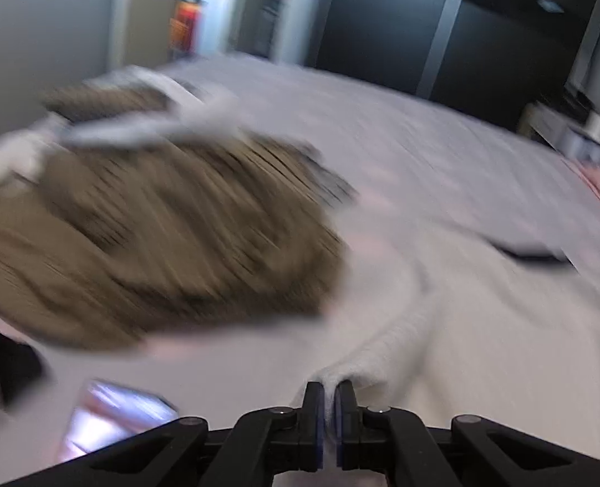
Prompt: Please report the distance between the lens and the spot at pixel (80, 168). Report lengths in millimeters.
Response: The depth is 462 mm.

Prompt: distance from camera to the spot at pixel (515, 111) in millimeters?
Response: I'd estimate 2326 mm.

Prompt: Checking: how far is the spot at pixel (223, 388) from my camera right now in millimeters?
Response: 346 mm, roughly.

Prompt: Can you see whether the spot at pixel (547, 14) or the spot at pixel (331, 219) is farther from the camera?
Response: That's the spot at pixel (547, 14).

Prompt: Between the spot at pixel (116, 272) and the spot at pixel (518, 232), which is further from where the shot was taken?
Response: the spot at pixel (518, 232)

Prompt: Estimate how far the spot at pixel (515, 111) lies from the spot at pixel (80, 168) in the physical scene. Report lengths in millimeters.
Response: 2603 mm or so.

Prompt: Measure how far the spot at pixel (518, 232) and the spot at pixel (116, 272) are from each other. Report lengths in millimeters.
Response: approx 726 mm

